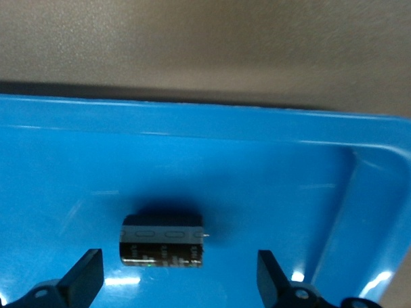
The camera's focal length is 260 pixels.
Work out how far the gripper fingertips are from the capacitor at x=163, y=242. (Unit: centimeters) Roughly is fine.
3 cm

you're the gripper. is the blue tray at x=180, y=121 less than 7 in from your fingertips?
yes

